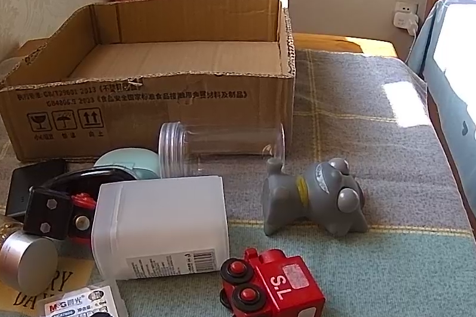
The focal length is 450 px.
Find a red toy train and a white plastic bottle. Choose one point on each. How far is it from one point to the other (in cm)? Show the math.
Red toy train: pixel (272, 296), depth ≈ 23.9 cm
White plastic bottle: pixel (152, 225), depth ≈ 26.0 cm
Difference across the image ≈ 8.0 cm
Depth difference = 26.0 − 23.9 = 2.1 cm
Total distance = √(difference across the image² + depth difference²) = √(8.0² + 2.1²) = 8.3 cm
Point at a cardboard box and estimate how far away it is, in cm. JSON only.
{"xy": [222, 77], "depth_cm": 31.8}
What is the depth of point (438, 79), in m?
1.204
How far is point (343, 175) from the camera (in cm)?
29.9
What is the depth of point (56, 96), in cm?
32.0
